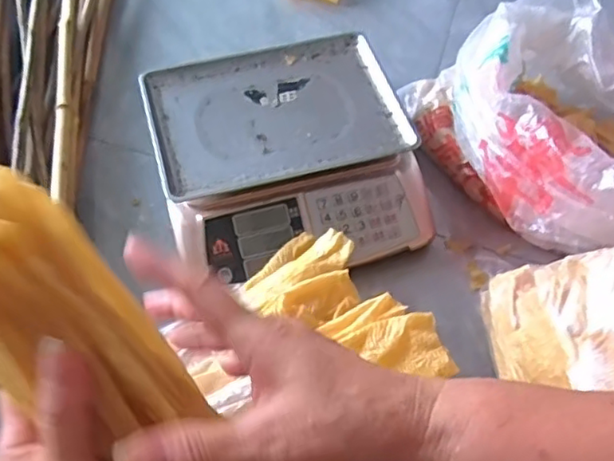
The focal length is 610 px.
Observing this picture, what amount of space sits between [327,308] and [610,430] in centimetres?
47.7

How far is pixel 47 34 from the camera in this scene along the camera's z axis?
97.7 cm

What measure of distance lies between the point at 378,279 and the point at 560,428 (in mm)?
626

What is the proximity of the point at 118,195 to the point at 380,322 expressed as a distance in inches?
18.76

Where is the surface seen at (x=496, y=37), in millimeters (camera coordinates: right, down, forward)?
(258, -263, 859)

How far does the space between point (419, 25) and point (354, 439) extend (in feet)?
3.11

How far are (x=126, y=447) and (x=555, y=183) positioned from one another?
0.64 metres

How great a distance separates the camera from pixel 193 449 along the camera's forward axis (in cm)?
24.2

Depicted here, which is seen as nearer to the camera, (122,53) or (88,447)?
(88,447)

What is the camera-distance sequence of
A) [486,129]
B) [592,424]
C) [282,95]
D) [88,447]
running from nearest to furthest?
1. [592,424]
2. [88,447]
3. [486,129]
4. [282,95]

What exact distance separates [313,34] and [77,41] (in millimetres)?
398

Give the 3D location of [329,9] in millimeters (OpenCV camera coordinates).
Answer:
(40, -398, 1128)

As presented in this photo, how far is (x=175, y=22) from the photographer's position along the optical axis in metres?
1.08

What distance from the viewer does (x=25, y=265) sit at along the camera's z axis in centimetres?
25.0

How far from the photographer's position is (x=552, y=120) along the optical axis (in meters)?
0.74

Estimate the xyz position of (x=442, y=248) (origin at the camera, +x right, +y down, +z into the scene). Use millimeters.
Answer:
(190, 26, 861)

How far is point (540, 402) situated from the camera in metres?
0.25

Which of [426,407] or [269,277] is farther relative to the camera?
[269,277]

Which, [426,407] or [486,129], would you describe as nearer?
[426,407]

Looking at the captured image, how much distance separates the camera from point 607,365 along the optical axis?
0.58m

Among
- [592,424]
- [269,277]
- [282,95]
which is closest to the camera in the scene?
[592,424]

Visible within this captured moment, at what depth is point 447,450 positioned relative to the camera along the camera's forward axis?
244 mm

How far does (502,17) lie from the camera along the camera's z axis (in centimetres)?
88.8
